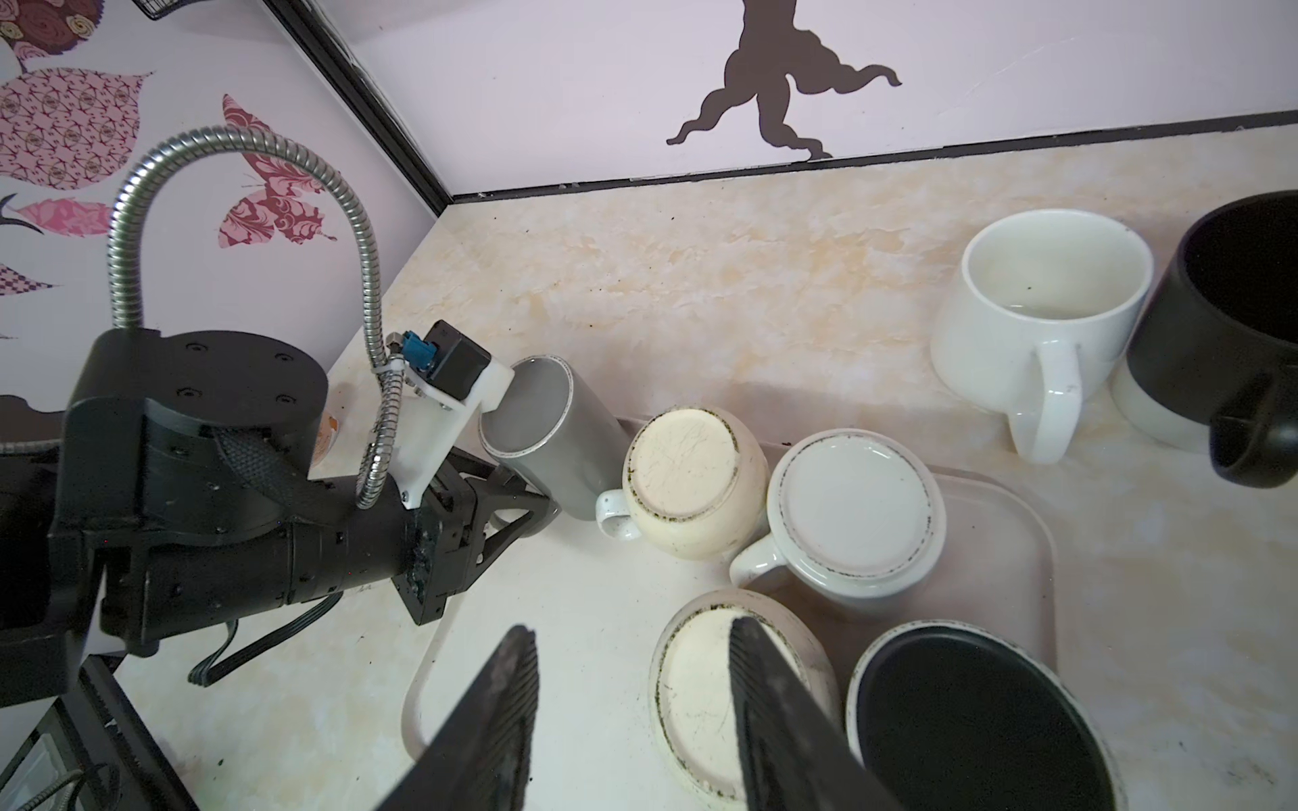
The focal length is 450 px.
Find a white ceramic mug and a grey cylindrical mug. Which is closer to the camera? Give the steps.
White ceramic mug: pixel (854, 505), depth ≈ 22.8 cm
Grey cylindrical mug: pixel (555, 434), depth ≈ 28.4 cm
Comparison: 22.8 < 28.4
Closer: white ceramic mug
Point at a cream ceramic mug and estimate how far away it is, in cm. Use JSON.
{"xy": [685, 477], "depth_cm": 25.9}
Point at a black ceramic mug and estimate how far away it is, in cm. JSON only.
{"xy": [975, 724], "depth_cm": 16.3}
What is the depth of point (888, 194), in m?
0.430
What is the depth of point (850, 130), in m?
0.484
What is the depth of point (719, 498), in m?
0.244
